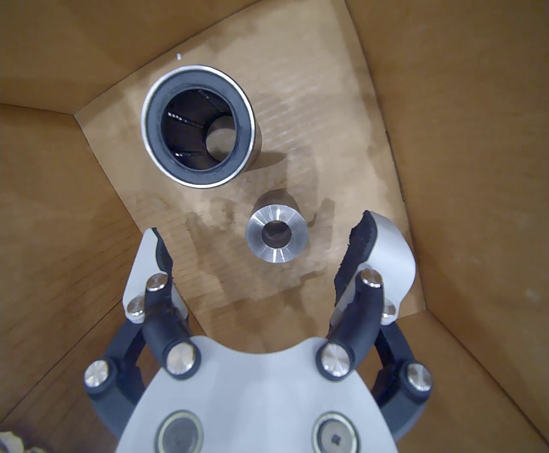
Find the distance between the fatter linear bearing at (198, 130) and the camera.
Approximately 131 mm.
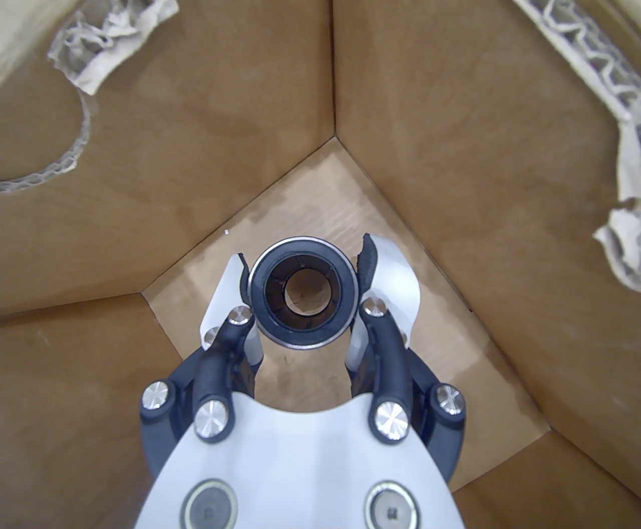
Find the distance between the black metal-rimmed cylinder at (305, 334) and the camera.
Approximately 99 mm.
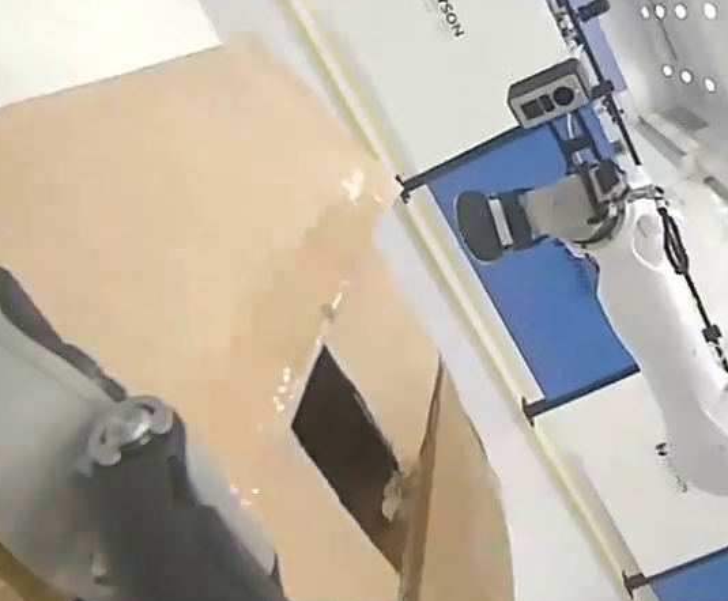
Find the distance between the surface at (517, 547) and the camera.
Approximately 2704 mm.
